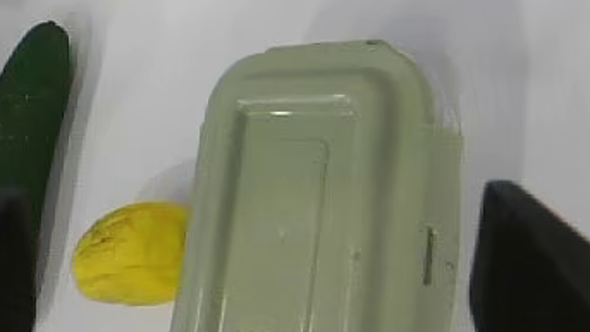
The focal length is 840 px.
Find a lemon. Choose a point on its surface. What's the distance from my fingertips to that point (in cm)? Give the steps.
Where the fingertips would meet: at (247, 240), depth ≈ 12.1 cm
Lemon: at (126, 262), depth ≈ 36.9 cm
Forward = object depth − fingertip depth = 36.9 − 12.1 = 24.8 cm
Right of the fingertips ≈ -5.5 cm
Down from the fingertips ≈ 6.2 cm
Straight-line distance = √(forward² + right² + down²) = √(24.8² + (-5.5)² + 6.2²) = 26.1 cm
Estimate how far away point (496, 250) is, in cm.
10.7
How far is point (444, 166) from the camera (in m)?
0.282
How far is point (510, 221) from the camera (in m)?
0.104
